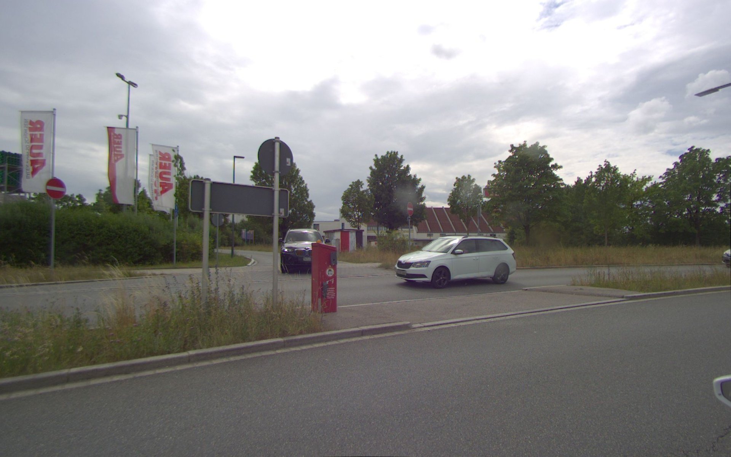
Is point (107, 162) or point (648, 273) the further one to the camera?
point (107, 162)

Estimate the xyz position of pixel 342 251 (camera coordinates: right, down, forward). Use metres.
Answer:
(-1.68, 1.24, 23.97)

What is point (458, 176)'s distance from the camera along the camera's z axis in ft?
123

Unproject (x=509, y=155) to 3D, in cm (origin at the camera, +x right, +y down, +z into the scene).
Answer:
(1547, -792, 4088)

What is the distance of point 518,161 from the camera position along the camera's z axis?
39.7m

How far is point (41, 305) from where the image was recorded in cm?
717

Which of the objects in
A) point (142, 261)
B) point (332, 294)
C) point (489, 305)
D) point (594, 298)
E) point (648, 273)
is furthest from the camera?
point (142, 261)

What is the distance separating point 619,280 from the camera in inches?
412

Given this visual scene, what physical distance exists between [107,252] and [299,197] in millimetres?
37063

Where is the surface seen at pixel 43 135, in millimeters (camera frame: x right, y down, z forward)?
(-16119, -4599, 18616)

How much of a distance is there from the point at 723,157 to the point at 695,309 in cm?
3859

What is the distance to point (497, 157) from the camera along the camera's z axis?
41.8 metres

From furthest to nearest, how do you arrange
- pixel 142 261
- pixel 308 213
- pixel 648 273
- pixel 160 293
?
pixel 308 213, pixel 142 261, pixel 648 273, pixel 160 293

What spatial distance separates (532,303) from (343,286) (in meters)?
4.82

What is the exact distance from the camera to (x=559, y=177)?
133 ft

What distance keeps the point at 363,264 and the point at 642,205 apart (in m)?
36.2

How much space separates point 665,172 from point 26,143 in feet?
167

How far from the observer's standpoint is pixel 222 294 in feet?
18.8

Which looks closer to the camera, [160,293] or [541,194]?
[160,293]

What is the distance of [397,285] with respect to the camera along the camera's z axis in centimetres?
1076

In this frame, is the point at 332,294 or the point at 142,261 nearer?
the point at 332,294

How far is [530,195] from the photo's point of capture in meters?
39.2

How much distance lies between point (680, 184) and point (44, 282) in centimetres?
4586
